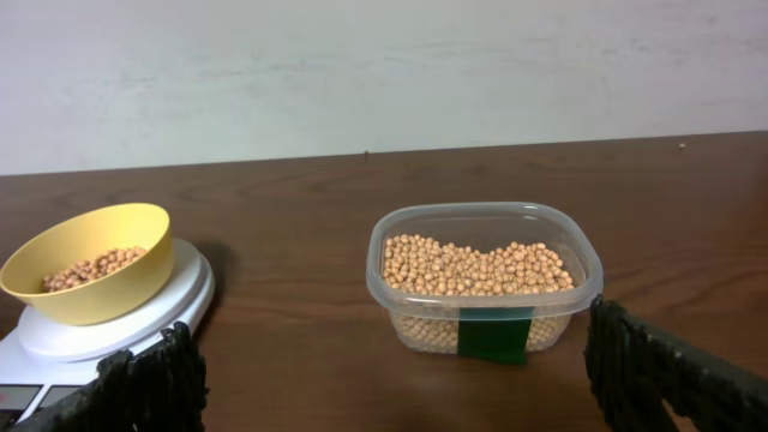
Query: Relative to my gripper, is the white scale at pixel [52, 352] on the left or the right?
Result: Left.
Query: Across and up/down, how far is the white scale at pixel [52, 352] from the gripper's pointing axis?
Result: 24.6cm left, 14.3cm down.
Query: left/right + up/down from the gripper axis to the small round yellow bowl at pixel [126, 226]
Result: 23.7cm left, 8.7cm down.
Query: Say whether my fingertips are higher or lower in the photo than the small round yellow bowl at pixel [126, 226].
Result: Lower.
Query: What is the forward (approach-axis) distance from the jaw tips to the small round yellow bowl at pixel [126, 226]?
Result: About 24.7cm.
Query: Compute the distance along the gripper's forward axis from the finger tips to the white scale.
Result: About 14.6cm.
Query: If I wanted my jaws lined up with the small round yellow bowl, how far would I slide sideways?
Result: 23.7cm left.
